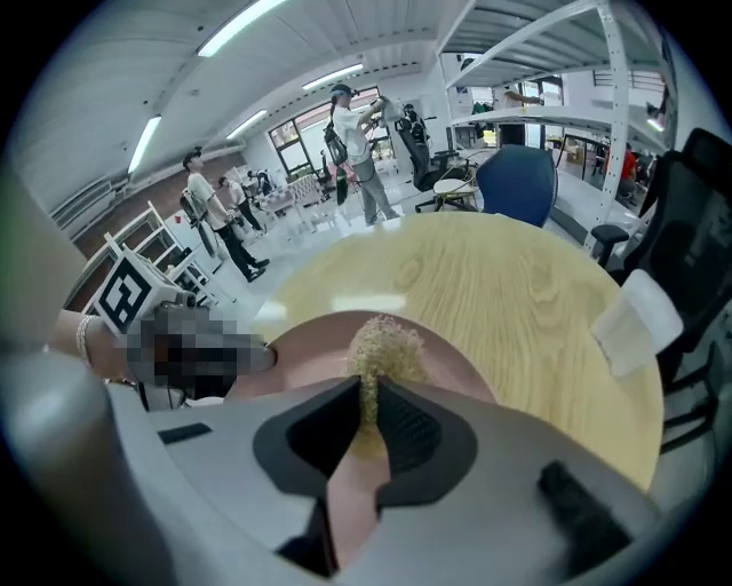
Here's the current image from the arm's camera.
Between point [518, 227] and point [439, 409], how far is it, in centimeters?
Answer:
34.7 cm
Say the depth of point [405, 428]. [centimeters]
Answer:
7.1 cm
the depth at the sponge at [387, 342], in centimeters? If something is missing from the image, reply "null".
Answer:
11.7 cm
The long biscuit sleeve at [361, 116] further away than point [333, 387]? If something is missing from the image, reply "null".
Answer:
null
